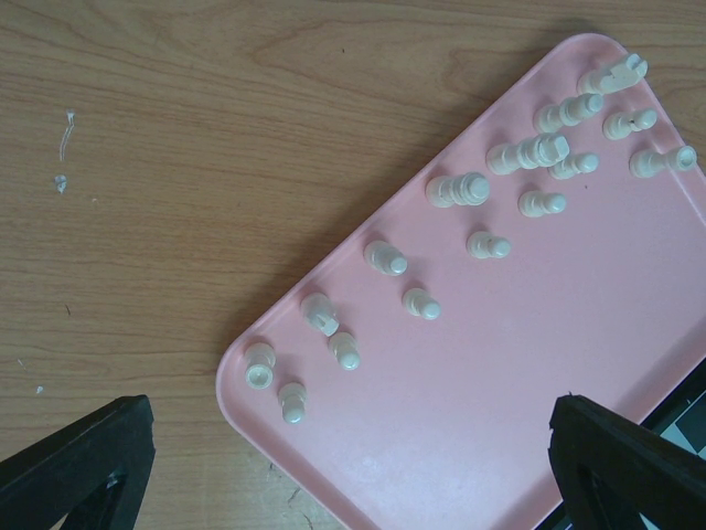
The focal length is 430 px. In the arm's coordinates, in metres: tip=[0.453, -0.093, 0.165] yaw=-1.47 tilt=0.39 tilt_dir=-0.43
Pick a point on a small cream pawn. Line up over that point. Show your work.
Small cream pawn: pixel (483, 245)
Where the gripper would land: (298, 309)
Gap right in the picture: about 0.104 m
Gap up in the picture: about 0.032 m
Picture right, in the arm's axes = (cos(yaw), sin(yaw)) = (cos(-1.47), sin(-1.47)) = (0.101, -0.995)
Picture up, in the arm's axes = (-sin(yaw), cos(yaw)) = (0.995, 0.101)
Move = gap right * picture right + gap up * picture up = 0.104 * (0.101, -0.995) + 0.032 * (0.995, 0.101) = (0.042, -0.100) m
New position = tip + move = (0.453, -0.093) + (0.042, -0.100) = (0.495, -0.193) m
Distance to move = sqrt(0.042^2 + (-0.100)^2) = 0.108 m
Lined up already (within 0.02 m)? 0.108 >= 0.02, so no
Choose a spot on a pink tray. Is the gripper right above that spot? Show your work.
Pink tray: pixel (427, 436)
Where the gripper would land: (298, 309)
Gap right in the picture: about 0.079 m
Gap up in the picture: about -0.086 m
Picture right, in the arm's axes = (cos(yaw), sin(yaw)) = (cos(-1.47), sin(-1.47)) = (0.101, -0.995)
Picture up, in the arm's axes = (-sin(yaw), cos(yaw)) = (0.995, 0.101)
Move = gap right * picture right + gap up * picture up = 0.079 * (0.101, -0.995) + (-0.086) * (0.995, 0.101) = (-0.078, -0.087) m
New position = tip + move = (0.453, -0.093) + (-0.078, -0.087) = (0.375, -0.180) m
Distance to move = sqrt((-0.078)^2 + (-0.087)^2) = 0.117 m
Lined up (within 0.02 m)? 0.117 >= 0.02, so no
